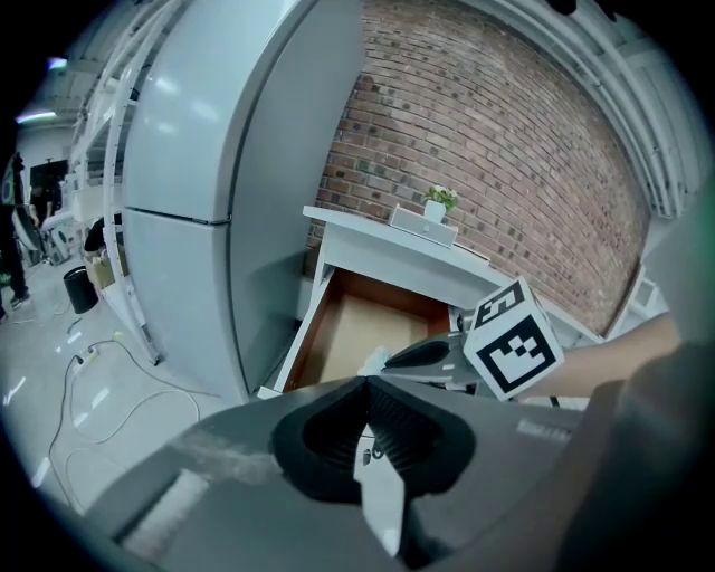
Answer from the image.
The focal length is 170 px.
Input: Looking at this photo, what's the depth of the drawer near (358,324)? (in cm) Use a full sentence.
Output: Measured from the camera, the drawer near (358,324) is 40.0 centimetres away.
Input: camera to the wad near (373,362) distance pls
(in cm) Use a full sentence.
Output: The wad near (373,362) has a depth from the camera of 21.8 centimetres.
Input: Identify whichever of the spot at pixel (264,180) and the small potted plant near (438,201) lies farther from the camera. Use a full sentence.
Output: Checking the spot at pixel (264,180) against the small potted plant near (438,201), the farther from the camera turns out to be the small potted plant near (438,201).
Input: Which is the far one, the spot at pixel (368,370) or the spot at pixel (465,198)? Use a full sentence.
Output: Looking at the spot at pixel (368,370) and the spot at pixel (465,198), the one further back is the spot at pixel (465,198).
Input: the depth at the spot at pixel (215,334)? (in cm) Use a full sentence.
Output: The distance between the lens and the spot at pixel (215,334) is 32.5 centimetres.
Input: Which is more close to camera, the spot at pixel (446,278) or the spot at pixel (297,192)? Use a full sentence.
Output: Of the spot at pixel (446,278) and the spot at pixel (297,192), the shallower in depth is the spot at pixel (446,278).
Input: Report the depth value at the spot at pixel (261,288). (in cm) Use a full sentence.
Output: The camera sees the spot at pixel (261,288) at a depth of 47.2 centimetres.
